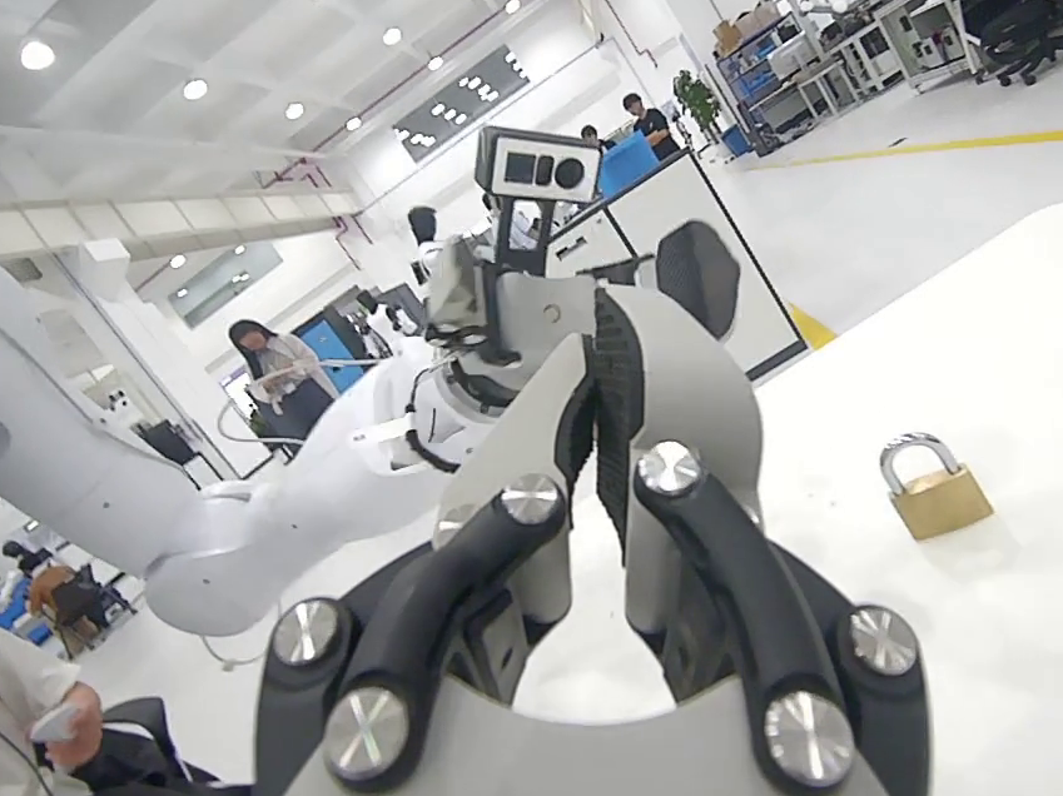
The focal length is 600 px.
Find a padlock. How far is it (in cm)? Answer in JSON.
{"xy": [939, 502], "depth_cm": 32.4}
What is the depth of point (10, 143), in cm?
389.1
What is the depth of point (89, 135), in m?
4.27
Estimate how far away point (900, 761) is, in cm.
6.0
